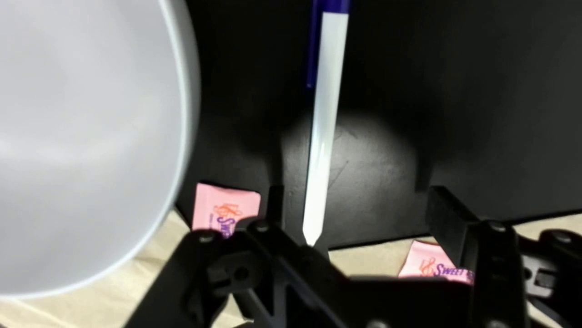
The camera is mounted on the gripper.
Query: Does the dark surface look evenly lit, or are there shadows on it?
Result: Uneven, with shadows and a brighter patch
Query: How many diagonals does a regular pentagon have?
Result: A regular pentagon has five diagonals.
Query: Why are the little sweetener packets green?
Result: They're actually pink.
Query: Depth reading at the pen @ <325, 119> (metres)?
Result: About 0.142 meters.
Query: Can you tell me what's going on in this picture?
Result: A black gripper is over a dark surface with a white-barrelled pen on it, with a white rounded dish and pink sweetener packets nearby.
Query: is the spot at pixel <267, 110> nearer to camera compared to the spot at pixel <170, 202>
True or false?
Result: False
